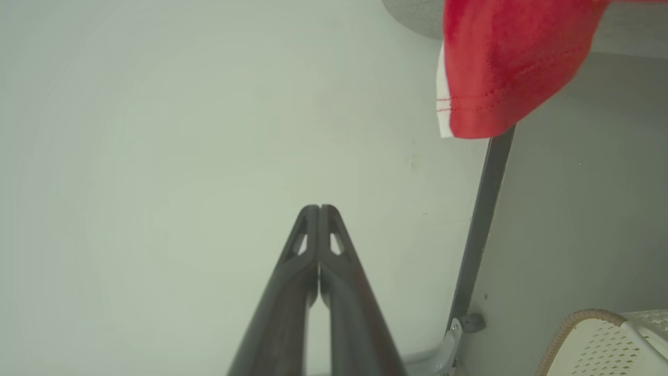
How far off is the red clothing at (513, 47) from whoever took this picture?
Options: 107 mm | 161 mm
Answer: 107 mm
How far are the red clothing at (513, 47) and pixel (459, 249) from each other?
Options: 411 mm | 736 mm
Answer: 736 mm
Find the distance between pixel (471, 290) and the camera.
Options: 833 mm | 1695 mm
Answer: 833 mm
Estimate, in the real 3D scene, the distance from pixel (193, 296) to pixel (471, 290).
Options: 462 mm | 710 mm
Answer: 710 mm
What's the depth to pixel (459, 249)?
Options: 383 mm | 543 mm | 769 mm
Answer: 769 mm
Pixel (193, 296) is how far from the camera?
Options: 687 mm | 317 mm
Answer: 687 mm
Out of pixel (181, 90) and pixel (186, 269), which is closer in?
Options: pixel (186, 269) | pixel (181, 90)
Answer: pixel (181, 90)
